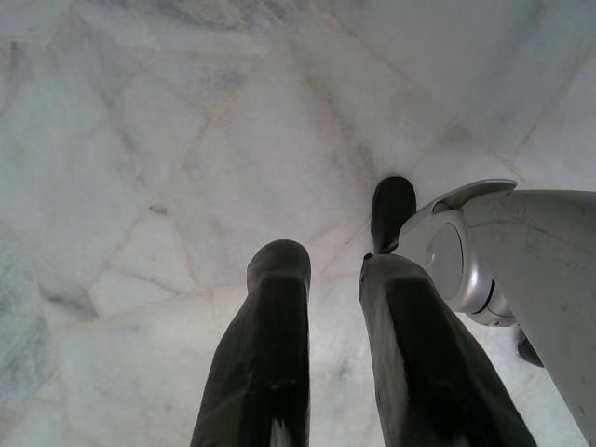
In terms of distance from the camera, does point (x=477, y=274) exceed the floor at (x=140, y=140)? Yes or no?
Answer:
no
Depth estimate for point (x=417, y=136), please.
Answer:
59.7 cm
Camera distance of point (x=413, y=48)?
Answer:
58.5 cm
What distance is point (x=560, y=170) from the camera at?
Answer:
58.5 cm
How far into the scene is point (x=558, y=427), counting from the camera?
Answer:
62.4 cm
